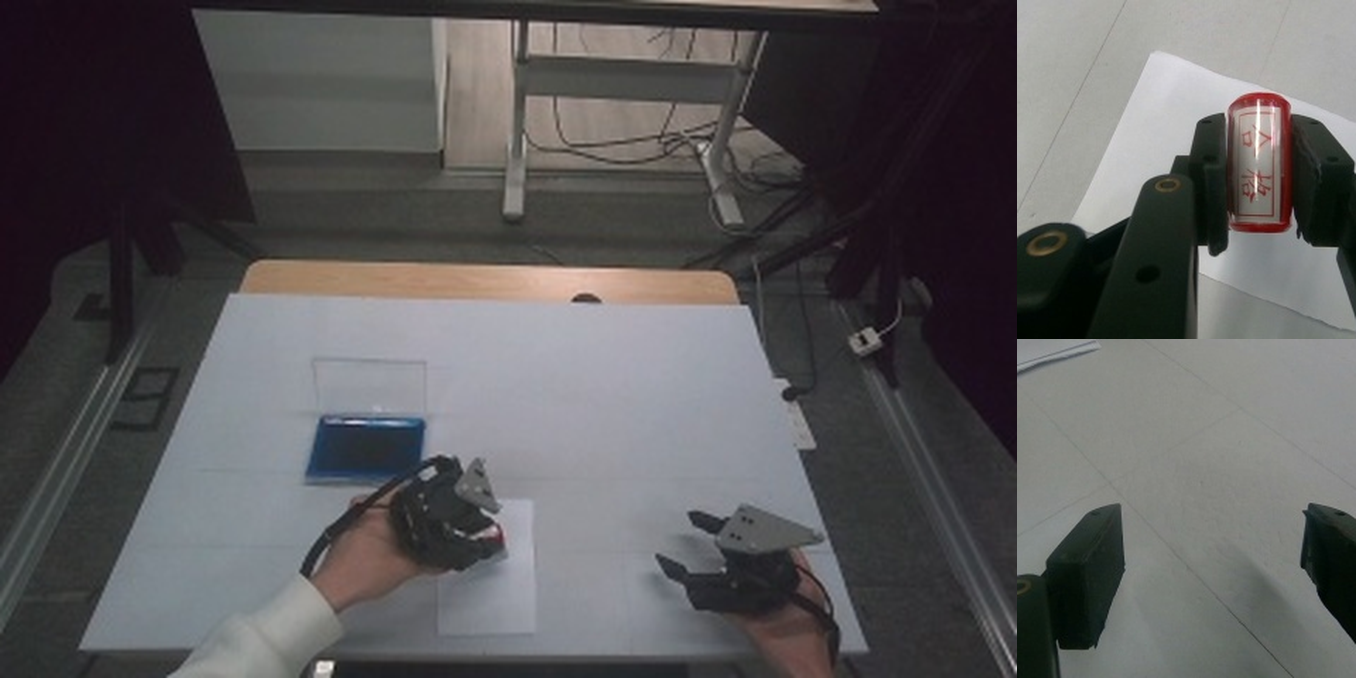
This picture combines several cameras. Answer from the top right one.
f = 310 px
Operator: Please report the distance between the lens and the red cylindrical stamp at x=1259, y=170.
Robot: 99 millimetres
Operator: The spot at x=1243, y=110 is it farther from camera than the spot at x=1242, y=275?
Robot: No
Operator: What's the z-distance of the spot at x=1071, y=177 from the camera?
Robot: 175 millimetres
Operator: Give me the depth of the spot at x=1061, y=93.
Robot: 184 millimetres
Operator: Tell me the distance from the viewpoint to the spot at x=1233, y=122.
Robot: 105 millimetres
